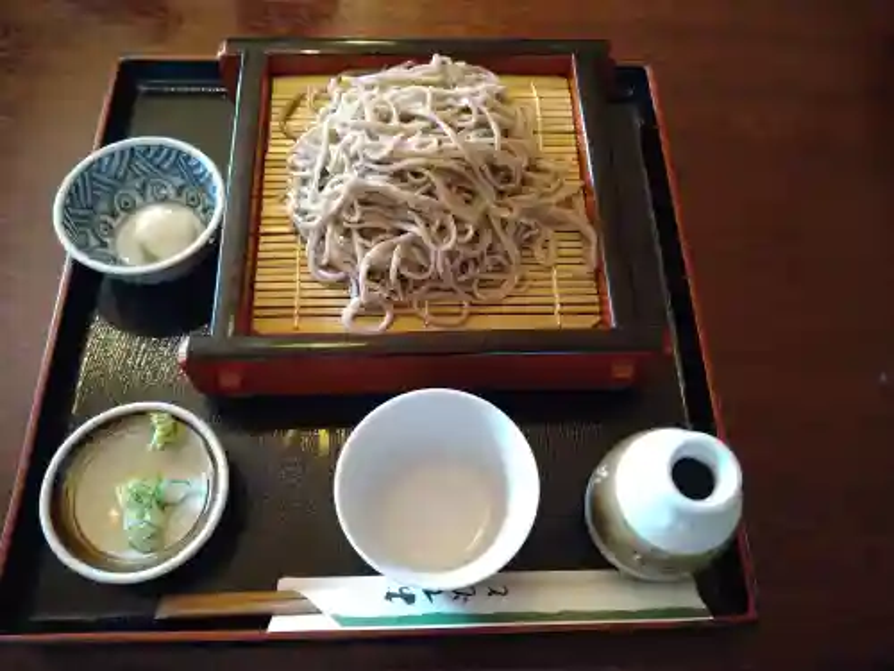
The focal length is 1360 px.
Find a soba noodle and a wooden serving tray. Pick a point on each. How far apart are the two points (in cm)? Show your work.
Soba noodle: pixel (426, 192), depth ≈ 61.9 cm
Wooden serving tray: pixel (496, 337), depth ≈ 57.8 cm
Gap across the image ≈ 7.3 cm
Depth gap = 61.9 - 57.8 = 4.1 cm
Straight-line distance = √(gap across the image² + depth gap²) = √(7.3² + 4.1²) = 8.4 cm
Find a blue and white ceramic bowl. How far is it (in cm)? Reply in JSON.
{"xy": [133, 192], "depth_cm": 64.9}
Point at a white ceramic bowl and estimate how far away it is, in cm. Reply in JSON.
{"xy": [437, 489], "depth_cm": 58.0}
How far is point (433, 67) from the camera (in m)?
0.65
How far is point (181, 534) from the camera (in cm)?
56.4
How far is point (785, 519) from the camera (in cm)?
58.9
